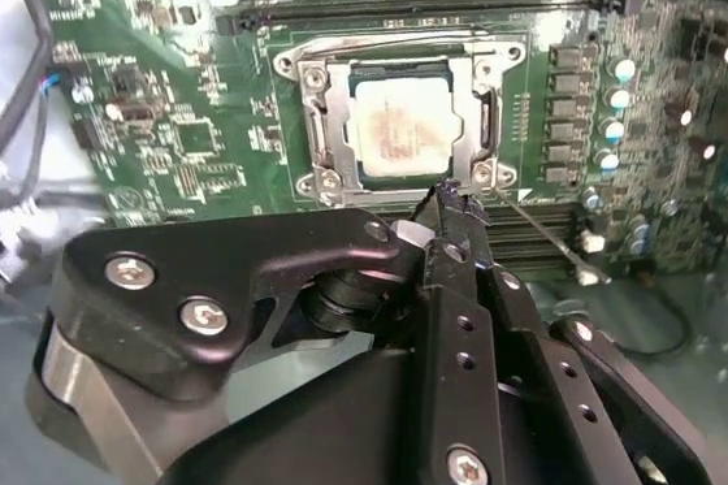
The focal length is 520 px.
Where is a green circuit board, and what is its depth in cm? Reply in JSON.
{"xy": [177, 26], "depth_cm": 20.2}
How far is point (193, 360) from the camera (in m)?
0.064
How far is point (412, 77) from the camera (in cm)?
20.8
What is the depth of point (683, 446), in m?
0.092
